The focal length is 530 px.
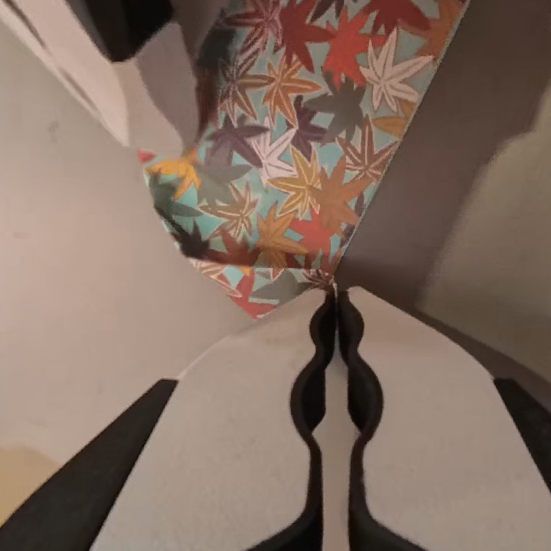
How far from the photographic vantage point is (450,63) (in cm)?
12.4

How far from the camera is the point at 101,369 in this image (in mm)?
208

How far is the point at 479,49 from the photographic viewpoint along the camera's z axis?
12.0 centimetres

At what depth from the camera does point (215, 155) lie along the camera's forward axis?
0.517 feet

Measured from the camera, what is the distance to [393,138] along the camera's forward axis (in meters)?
0.132

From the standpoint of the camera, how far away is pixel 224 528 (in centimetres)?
6.7

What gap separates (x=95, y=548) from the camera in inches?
2.63

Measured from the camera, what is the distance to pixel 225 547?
6.5 cm
